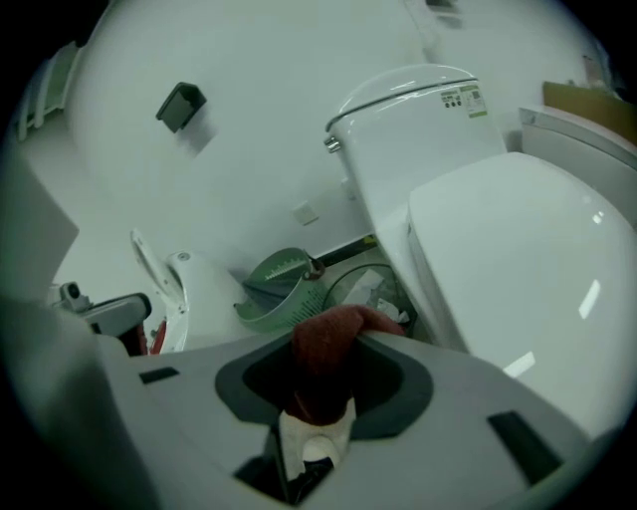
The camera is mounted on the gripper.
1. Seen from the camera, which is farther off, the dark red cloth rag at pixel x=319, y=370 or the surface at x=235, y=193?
surface at x=235, y=193
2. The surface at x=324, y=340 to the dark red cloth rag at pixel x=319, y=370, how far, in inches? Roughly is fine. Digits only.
1
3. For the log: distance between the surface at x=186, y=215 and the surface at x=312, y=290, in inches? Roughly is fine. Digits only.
32
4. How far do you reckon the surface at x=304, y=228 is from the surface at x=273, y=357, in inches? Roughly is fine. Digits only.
27
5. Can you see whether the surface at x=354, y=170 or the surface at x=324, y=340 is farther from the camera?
surface at x=354, y=170
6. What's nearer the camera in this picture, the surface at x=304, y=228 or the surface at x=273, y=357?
surface at x=273, y=357
